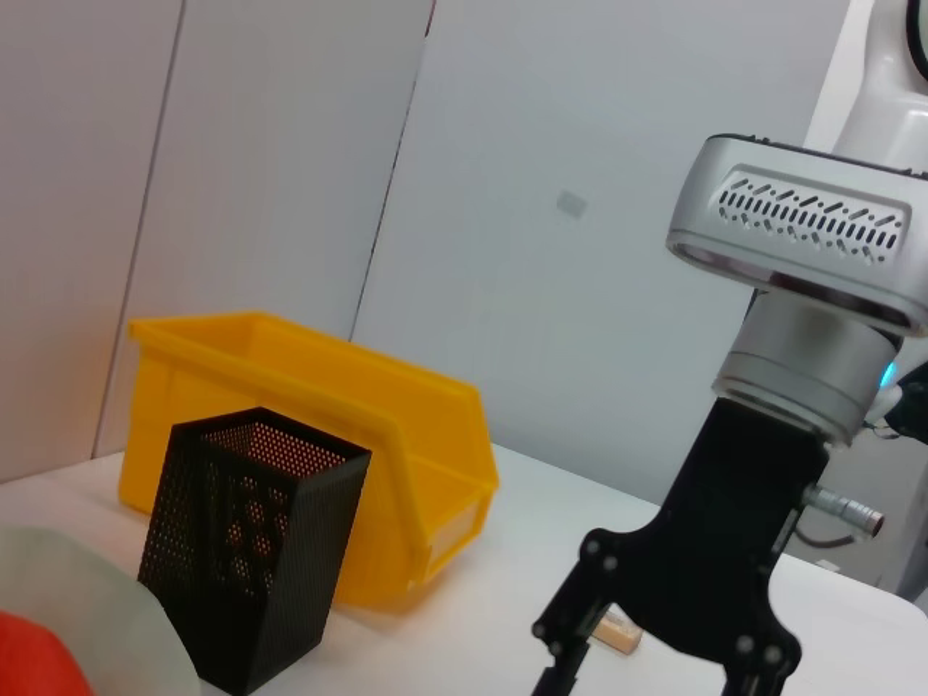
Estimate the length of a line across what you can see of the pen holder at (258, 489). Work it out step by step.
True size ≈ 9.6 cm
Opposite edges: (151, 525), (337, 576)
Size in the image = √((337 − 151)² + (576 − 525)²) = 193 px
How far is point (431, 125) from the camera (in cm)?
96.2
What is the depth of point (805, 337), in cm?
31.0
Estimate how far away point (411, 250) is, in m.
0.986
